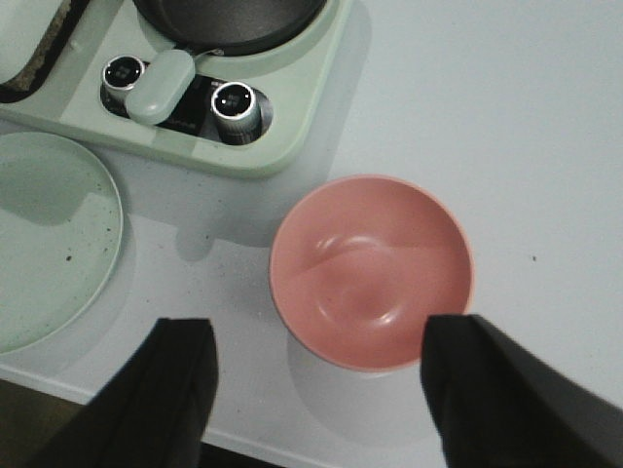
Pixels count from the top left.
* **depth of pixel (447, 377) (inches):** 3.7
* **est. distance pixel (569, 415) to pixel (392, 38) (inches):** 17.0
* **pixel (508, 55) depth estimate (inches):** 17.4
* **proximity winner pixel (569, 415) vs pixel (474, 61):** pixel (569, 415)
* **pixel (392, 38) z-depth (inches):** 17.7
* **pixel (148, 308) depth value (inches):** 14.7
* **viewer distance to pixel (242, 409) (inches):** 13.7
